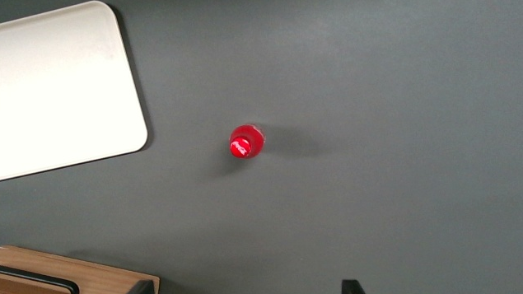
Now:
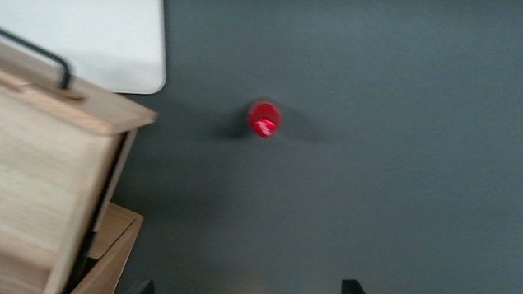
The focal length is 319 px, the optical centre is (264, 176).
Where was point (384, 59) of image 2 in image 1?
[361, 51]
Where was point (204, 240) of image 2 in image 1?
[228, 290]
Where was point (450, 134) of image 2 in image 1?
[463, 108]
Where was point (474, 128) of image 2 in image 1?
[490, 93]
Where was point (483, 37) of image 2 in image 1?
out of view
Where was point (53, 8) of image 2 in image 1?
[36, 96]
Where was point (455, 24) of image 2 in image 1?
out of view
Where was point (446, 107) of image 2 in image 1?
[448, 80]
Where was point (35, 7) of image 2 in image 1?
[22, 100]
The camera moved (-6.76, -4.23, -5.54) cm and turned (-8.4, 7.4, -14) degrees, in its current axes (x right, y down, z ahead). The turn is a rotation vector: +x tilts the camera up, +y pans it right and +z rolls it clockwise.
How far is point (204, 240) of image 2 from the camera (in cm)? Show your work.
Same point in image 1: (228, 290)
Lens distortion: small
Without the rotation = (228, 290) rotated by (8.4, -7.4, 14) degrees = (167, 226)
Disparity in x = 167 - 204 = -37 px
Pixels from centre = 167 - 264 = -97 px
Depth = (focal length · move right - pixels from centre · move ahead) / disparity = (319 · (-6.76) - (-97) · (-5.54)) / (-37) = (-2156.44 - 537.38) / (-37) = -2693.82 / (-37) = 72.8 cm
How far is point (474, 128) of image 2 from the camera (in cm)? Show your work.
Same point in image 1: (490, 93)
Lens distortion: small
Without the rotation = (490, 93) rotated by (8.4, -7.4, 14) degrees = (458, 101)
Disparity in y = 101 - 128 = -27 px
Pixels from centre = 101 - 176 = -75 px
Depth = (focal length · move down - pixels from centre · move ahead) / disparity = (319 · (-4.23) - (-75) · (-5.54)) / (-27) = (-1349.37 - 415.5) / (-27) = -1764.87 / (-27) = 65.4 cm
